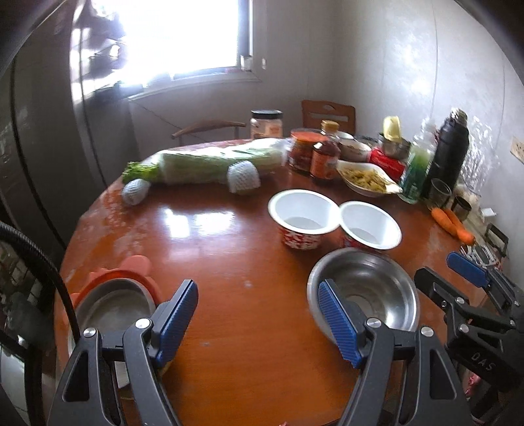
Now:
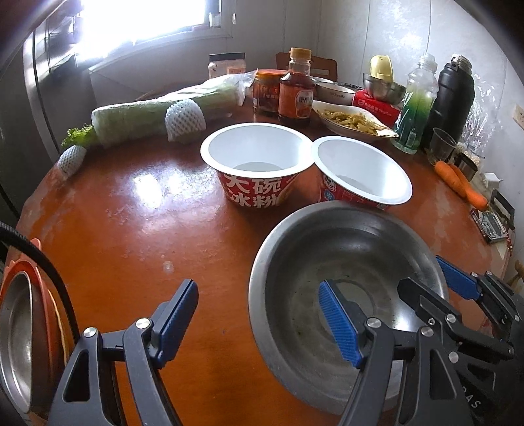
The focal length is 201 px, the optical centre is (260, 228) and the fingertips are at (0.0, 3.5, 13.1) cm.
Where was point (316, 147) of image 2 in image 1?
[341, 211]
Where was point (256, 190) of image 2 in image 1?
[304, 240]
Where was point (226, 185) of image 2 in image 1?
[284, 234]
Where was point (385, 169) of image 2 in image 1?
[385, 225]
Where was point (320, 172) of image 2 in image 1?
[343, 230]
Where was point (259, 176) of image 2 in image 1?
[308, 232]
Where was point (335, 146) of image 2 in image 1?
[354, 209]
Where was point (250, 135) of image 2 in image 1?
[299, 199]
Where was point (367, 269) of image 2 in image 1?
[370, 289]
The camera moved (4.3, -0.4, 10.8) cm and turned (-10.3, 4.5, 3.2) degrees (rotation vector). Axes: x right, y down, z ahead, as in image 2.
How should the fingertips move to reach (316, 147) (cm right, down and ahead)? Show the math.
In image 1: (341, 211)
Lens distortion: too large to triangulate
Depth by eye: about 17.3 cm
Right of the camera: about 5.3 cm
Down from the camera: about -7.6 cm
From the fingertips = (right, down, depth) - fingertips = (5.3, -7.6, 17.3) - (0.0, 3.5, 13.1) = (5.3, -11.1, 4.2) cm
Would closing now pinch that exact spot? no
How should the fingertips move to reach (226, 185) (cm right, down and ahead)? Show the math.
In image 1: (284, 234)
Lens distortion: small
Without the rotation = (284, 234) rotated by (10.3, -4.5, -3.2) degrees = (268, 197)
Disparity in x = 268 - 226 = 42 px
Pixels from centre = 268 - 260 = 8 px
Depth = (focal length * move right - pixels from centre * move ahead) / disparity = (201 * 4.3 - 8 * 10.8) / 42 = (864.3 - 86.4) / 42 = 777.9 / 42 = 18.5 cm
Right of the camera: about -3.2 cm
Down from the camera: about -4.1 cm
From the fingertips = (right, down, depth) - fingertips = (-3.2, -4.1, 18.5) - (0.0, 3.5, 13.1) = (-3.2, -7.6, 5.4) cm
Would closing now pinch that exact spot? no
